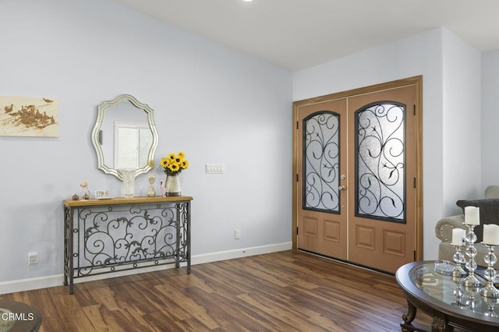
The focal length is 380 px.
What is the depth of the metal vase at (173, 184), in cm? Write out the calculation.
Opposite edges: (173, 175), (173, 196)
True size ≈ 23.3 cm
Size in pixels = 196 − 175 = 21 px
Distance from the camera = focal length × true size ÷ size in pixels = 380 × 23.3 ÷ 21 = 421.6 cm
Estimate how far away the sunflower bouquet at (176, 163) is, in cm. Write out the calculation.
Opposite edges: (161, 167), (184, 153)
True size ≈ 30.1 cm
Size in pixels = √((184 − 161)² + (167 − 153)²) = 27 px
Distance from the camera = focal length × true size ÷ size in pixels = 380 × 30.1 ÷ 27 = 423.6 cm
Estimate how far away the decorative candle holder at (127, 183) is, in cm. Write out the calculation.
Opposite edges: (126, 168), (128, 197)
True size ≈ 31.6 cm
Size in pixels = √((128 − 126)² + (197 − 168)²) = 29 px
Distance from the camera = focal length × true size ÷ size in pixels = 380 × 31.6 ÷ 29 = 414.1 cm
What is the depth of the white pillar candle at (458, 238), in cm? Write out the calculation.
Opposite edges: (458, 228), (458, 246)
True size ≈ 11.3 cm
Size in pixels = 246 − 228 = 18 px
Distance from the camera = focal length × true size ÷ size in pixels = 380 × 11.3 ÷ 18 = 238.6 cm
